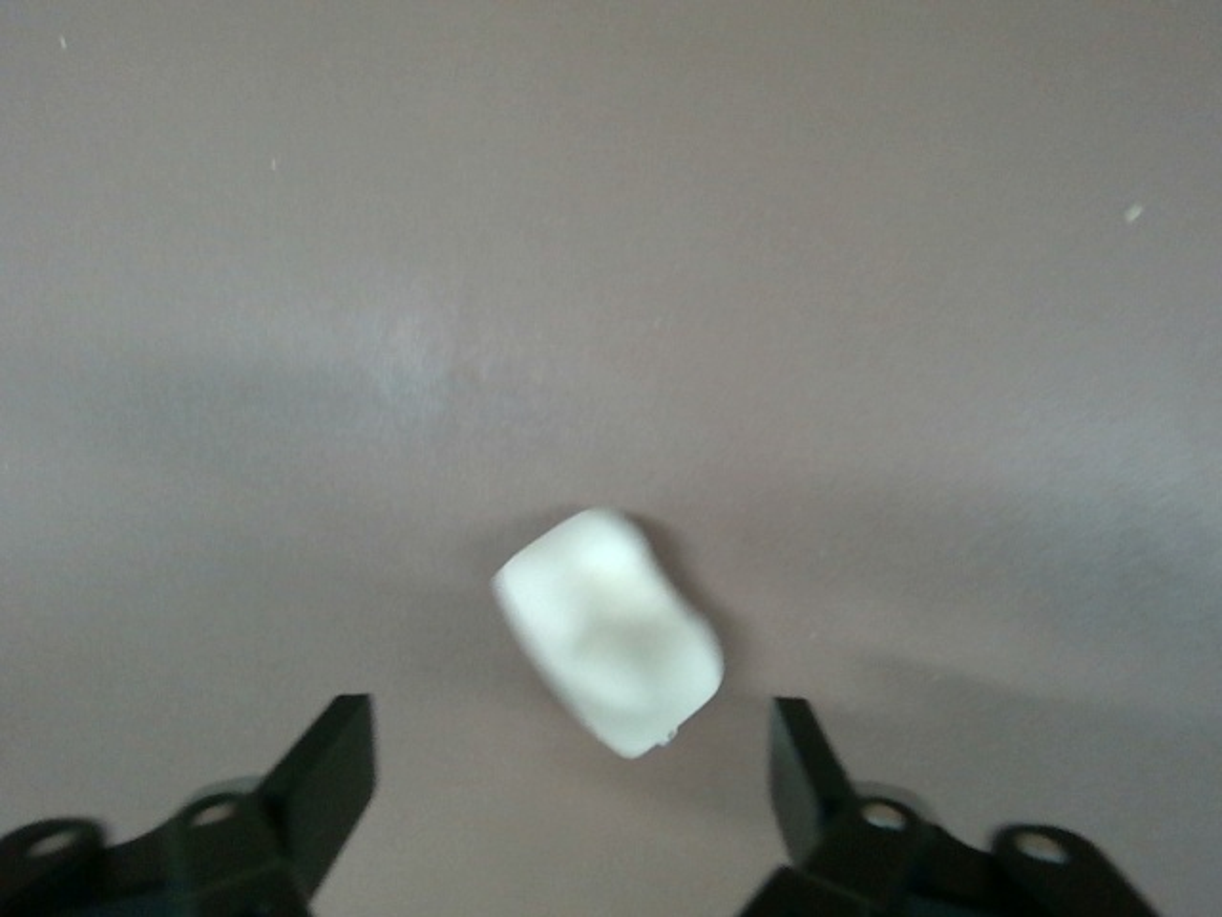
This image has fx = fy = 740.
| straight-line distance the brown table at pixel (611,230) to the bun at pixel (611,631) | 12.0 centimeters. |
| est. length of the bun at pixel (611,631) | 6.9 centimeters. |
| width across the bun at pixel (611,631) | 4.9 centimeters. |
